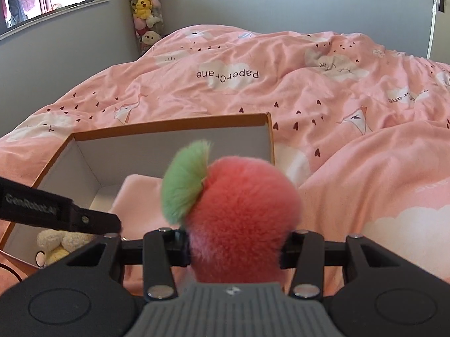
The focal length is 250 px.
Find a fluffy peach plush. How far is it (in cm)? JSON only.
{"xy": [243, 219], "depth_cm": 9.6}
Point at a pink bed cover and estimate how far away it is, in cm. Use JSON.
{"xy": [354, 110], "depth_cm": 48.2}
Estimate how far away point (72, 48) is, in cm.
136.6
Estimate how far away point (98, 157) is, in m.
0.349
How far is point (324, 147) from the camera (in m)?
0.390
